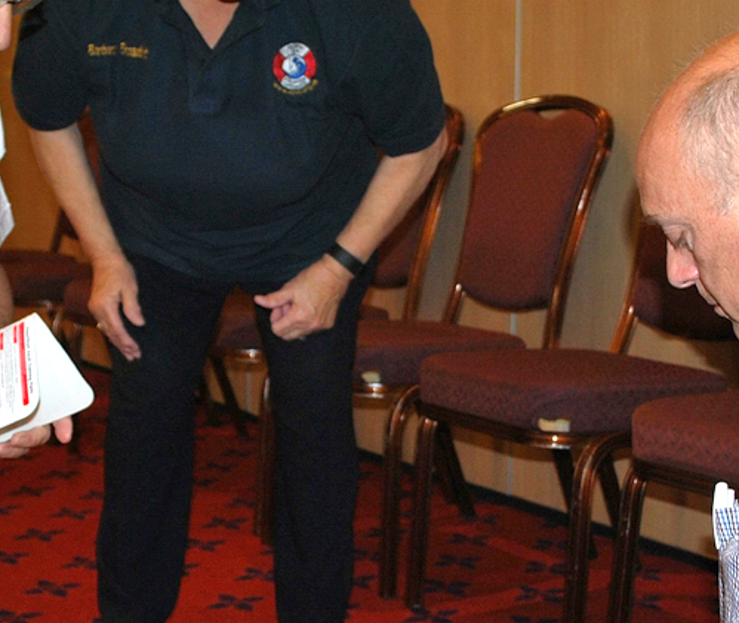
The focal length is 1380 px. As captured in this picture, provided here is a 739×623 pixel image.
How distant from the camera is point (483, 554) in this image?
358cm

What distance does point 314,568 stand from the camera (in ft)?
8.45

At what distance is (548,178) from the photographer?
140 inches

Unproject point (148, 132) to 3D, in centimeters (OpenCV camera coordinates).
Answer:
(-38, -31, 238)

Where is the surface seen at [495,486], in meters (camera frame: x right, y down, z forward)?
(0.37, 0.52, 4.12)

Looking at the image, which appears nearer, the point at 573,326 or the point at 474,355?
the point at 474,355

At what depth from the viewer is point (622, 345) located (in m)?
3.34

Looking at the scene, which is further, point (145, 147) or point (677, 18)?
point (677, 18)

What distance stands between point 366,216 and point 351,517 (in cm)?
56

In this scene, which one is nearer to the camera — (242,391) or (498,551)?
(498,551)

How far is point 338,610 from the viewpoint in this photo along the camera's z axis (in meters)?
2.59

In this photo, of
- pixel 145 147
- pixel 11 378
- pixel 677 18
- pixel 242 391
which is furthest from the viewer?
pixel 242 391

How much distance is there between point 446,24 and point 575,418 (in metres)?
1.76

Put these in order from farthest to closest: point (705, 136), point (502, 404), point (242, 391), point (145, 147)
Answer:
1. point (242, 391)
2. point (502, 404)
3. point (145, 147)
4. point (705, 136)

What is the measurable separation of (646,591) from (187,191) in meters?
1.61

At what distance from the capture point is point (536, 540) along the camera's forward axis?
371 centimetres

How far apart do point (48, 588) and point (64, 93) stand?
1340mm

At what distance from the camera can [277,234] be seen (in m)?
2.48

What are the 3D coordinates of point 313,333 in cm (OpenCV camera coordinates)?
(-10, 4, 251)

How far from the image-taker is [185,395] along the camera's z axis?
2.59m

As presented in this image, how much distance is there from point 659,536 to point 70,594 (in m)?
1.52

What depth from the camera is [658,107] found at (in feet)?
4.12

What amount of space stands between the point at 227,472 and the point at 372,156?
80.1 inches
